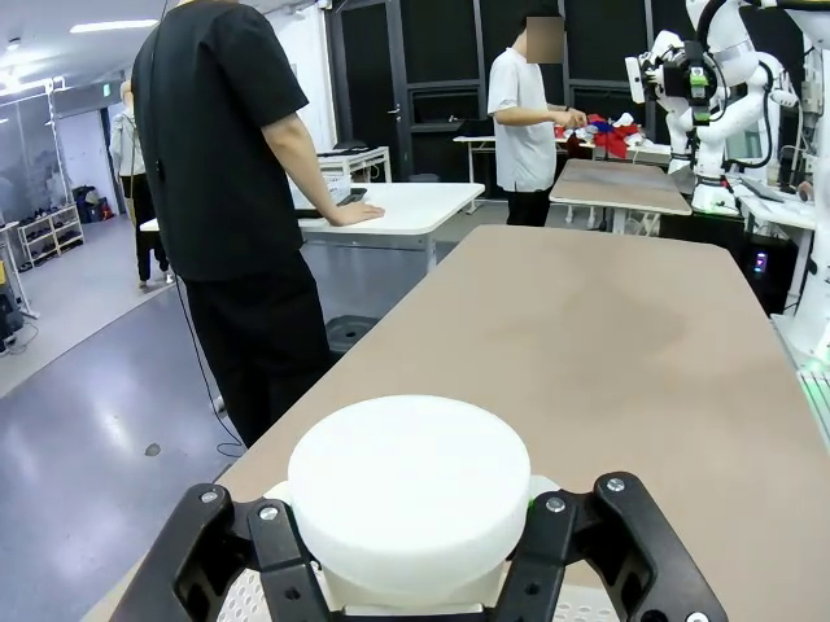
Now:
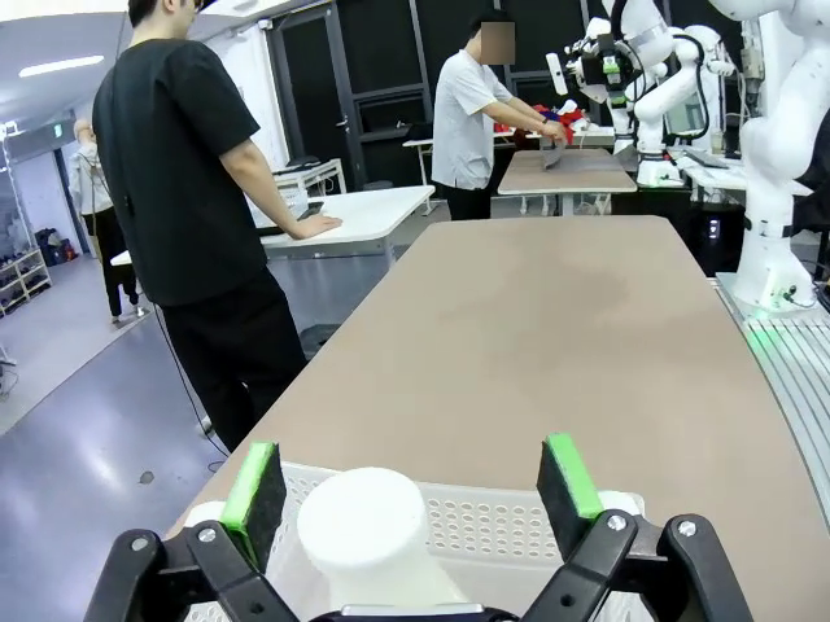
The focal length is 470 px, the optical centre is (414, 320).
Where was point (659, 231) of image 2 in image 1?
[720, 264]
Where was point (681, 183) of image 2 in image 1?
[736, 212]
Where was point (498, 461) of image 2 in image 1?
hidden
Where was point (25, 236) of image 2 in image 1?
[62, 191]
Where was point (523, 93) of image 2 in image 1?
[579, 101]
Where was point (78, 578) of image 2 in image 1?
[70, 544]
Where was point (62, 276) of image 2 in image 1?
[96, 234]
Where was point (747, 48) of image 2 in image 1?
[808, 81]
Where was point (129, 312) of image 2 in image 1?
[157, 278]
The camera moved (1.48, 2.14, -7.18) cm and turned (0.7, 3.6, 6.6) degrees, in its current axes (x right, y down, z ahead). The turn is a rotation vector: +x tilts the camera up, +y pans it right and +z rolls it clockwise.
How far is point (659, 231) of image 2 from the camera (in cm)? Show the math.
Same point in image 1: (720, 264)
Lens distortion: too large to triangulate
Depth by eye ≈ 91.1 cm
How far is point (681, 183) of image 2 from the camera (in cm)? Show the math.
Same point in image 1: (736, 212)
Lens distortion: too large to triangulate
Depth by eye ≈ 170.4 cm
